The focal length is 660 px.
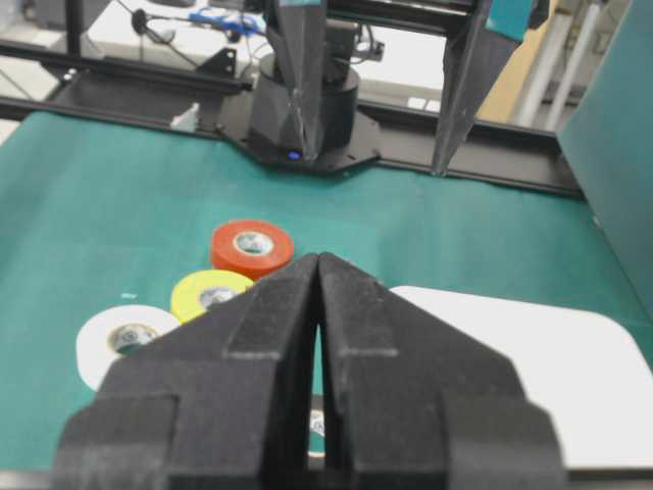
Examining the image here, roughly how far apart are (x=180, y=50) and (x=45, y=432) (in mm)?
795

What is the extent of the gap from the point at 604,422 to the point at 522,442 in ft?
1.634

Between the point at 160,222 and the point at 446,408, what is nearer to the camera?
the point at 446,408

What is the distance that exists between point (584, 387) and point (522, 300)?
116mm

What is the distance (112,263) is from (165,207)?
0.345ft

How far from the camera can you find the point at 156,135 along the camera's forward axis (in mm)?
793

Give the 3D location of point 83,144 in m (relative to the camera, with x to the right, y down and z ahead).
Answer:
(-0.271, -0.124, 0.751)

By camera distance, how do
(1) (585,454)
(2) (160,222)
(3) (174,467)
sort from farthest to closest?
1. (2) (160,222)
2. (1) (585,454)
3. (3) (174,467)

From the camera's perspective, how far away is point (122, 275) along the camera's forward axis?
0.580 m

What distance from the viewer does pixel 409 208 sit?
748mm

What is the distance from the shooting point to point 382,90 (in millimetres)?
1187

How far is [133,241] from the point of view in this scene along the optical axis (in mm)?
620

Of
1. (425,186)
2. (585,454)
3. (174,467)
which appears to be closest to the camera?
(174,467)

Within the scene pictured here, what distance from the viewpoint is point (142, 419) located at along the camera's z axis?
0.267 ft

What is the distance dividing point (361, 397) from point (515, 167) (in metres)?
0.839

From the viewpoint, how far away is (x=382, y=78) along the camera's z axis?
118.7 cm

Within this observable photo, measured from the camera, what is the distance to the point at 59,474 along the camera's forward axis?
77mm

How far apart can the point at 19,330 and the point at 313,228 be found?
0.978ft

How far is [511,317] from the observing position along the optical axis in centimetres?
57.1

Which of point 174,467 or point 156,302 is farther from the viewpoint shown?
point 156,302

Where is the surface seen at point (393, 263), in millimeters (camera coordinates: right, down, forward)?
(71, 10, 657)

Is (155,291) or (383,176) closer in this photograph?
(155,291)

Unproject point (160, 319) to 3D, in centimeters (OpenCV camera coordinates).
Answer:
(-12.4, 5.0, 51.1)
